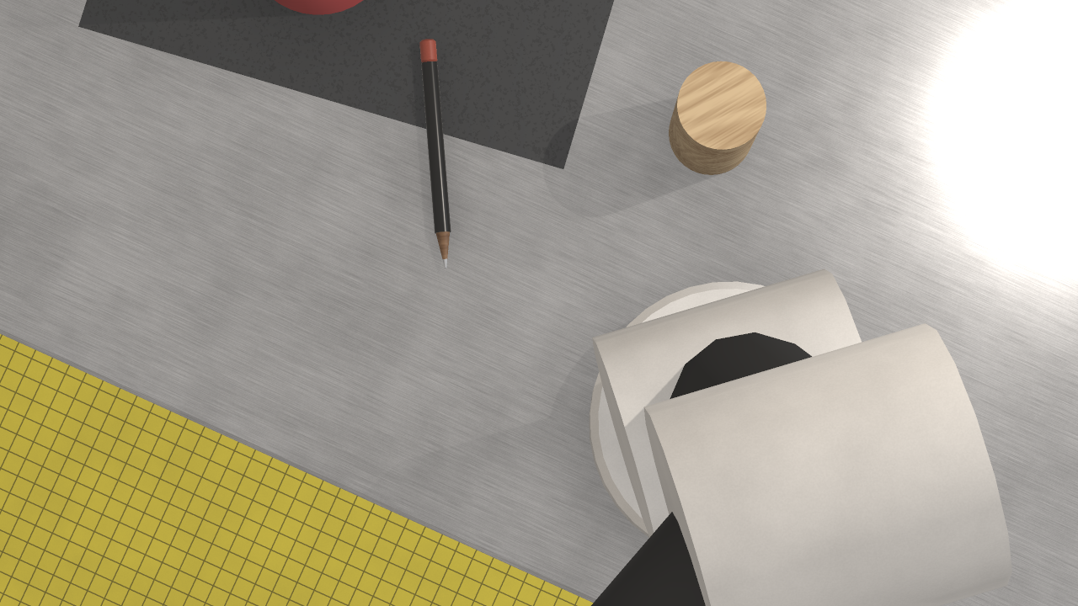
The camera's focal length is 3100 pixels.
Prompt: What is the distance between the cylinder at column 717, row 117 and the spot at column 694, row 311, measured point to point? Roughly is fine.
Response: approx 0.1 m

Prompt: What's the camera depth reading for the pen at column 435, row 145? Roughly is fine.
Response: I'd estimate 1.6 m.

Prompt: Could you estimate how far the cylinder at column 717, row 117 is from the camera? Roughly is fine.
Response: Close to 1.5 m.

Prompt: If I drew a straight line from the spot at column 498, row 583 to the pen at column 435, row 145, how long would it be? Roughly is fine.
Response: About 0.7 m, straight-line.

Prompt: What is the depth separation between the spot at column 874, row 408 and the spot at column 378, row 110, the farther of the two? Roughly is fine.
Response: Around 0.4 m deeper.

